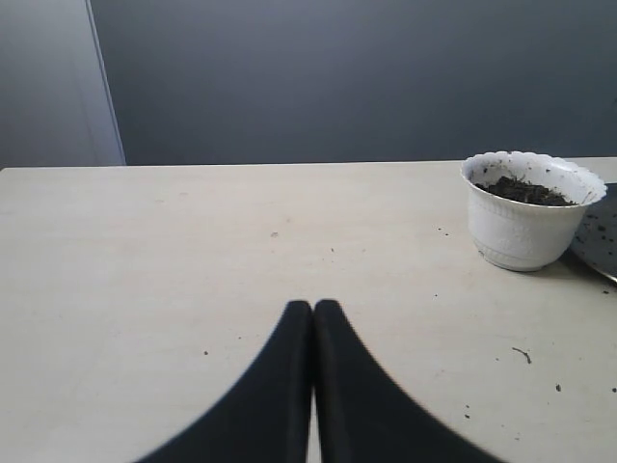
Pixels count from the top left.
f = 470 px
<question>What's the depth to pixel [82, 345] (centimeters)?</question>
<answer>39.7cm</answer>
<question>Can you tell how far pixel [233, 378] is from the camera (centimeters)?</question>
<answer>35.8cm</answer>
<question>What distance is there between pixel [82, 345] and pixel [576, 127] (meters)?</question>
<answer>1.035m</answer>
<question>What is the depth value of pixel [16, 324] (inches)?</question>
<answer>16.5in</answer>
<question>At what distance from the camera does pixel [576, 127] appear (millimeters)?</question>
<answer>1032mm</answer>
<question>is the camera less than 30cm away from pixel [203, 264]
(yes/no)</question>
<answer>no</answer>
